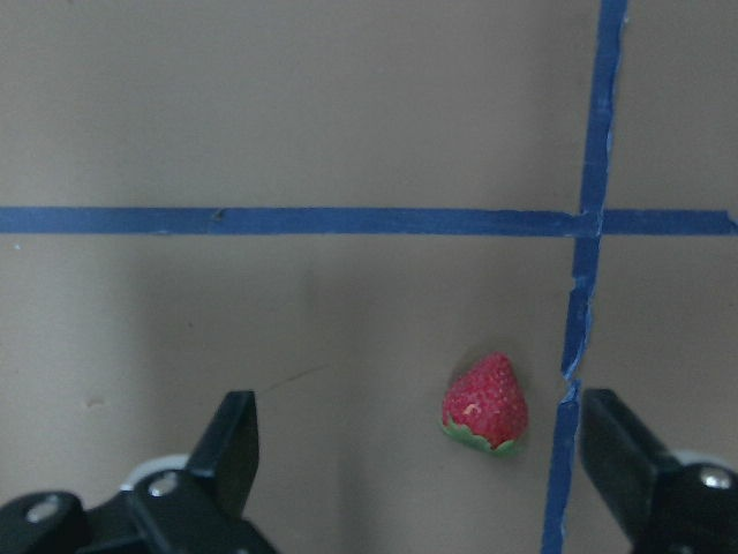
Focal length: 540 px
(1) Width across the red strawberry, please. Reply in plain English.
Solution: It's about 0.031 m across.
